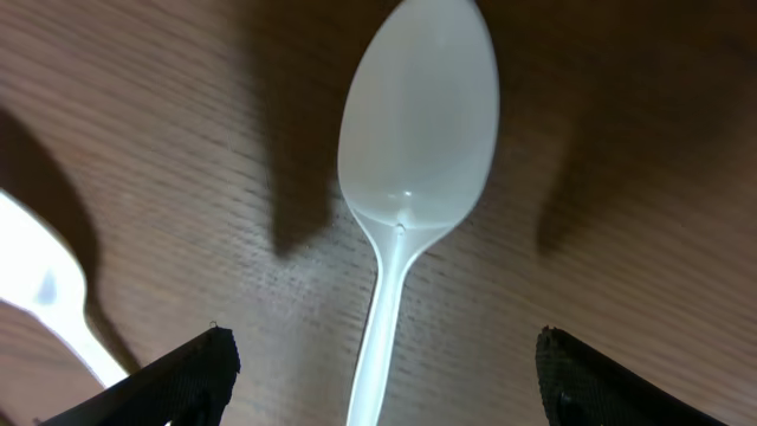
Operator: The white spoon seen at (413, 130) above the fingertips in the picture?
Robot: Yes
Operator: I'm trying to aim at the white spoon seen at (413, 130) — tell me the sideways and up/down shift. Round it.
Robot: Right by 0 inches / up by 2 inches
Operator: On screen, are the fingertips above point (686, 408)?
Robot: Yes
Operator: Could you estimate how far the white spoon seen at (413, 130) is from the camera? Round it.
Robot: Roughly 4 inches
